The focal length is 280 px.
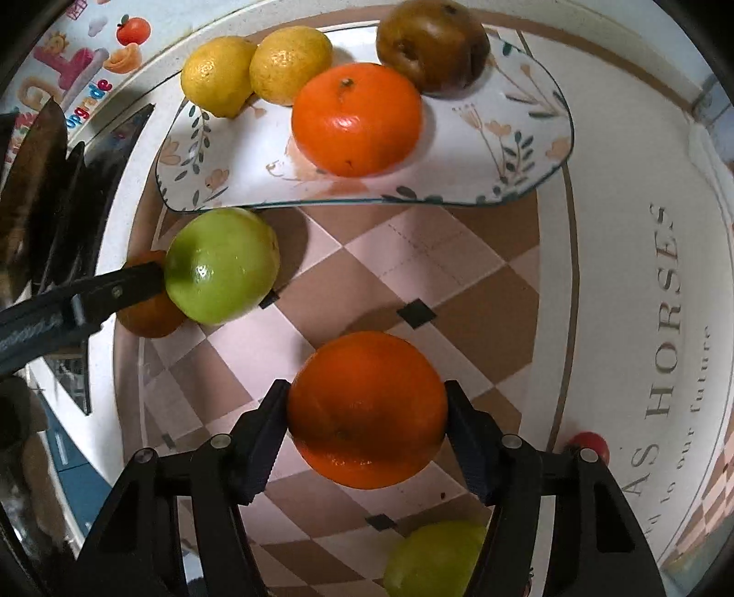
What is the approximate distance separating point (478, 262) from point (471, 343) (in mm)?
39

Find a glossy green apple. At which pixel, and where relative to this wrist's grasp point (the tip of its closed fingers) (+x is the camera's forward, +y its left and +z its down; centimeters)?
[220,267], offset (-2.4, 6.1, -5.5)

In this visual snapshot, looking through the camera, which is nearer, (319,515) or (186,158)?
(319,515)

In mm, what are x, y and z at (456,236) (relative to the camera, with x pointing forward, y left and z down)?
(130, -44, -37)

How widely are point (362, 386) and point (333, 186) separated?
0.094 meters

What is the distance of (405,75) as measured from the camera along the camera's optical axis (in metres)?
0.105

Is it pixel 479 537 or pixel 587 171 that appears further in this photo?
pixel 587 171

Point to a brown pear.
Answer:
[432, 47]

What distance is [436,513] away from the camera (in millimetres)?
122

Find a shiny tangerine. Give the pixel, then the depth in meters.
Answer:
[355,120], 0.092 meters

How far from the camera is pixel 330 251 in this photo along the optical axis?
0.469 ft

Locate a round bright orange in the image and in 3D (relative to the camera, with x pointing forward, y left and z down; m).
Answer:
(367, 409), at (0.082, -0.001, 0.029)

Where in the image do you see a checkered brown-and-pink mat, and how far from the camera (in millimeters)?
[412, 256], 134 millimeters

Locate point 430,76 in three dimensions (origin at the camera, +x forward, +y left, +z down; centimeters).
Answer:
(10.3, -3.3, -11.8)

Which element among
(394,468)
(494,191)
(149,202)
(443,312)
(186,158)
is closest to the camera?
(394,468)

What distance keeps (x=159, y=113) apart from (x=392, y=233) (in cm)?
33.2

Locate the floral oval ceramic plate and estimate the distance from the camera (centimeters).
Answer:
(505, 151), 11.7 centimeters

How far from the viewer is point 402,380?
0.087m

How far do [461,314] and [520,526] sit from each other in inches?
3.90

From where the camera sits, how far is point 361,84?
8.8 cm

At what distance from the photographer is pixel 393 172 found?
0.124 m

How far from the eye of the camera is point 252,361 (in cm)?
14.8

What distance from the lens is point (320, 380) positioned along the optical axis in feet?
0.292
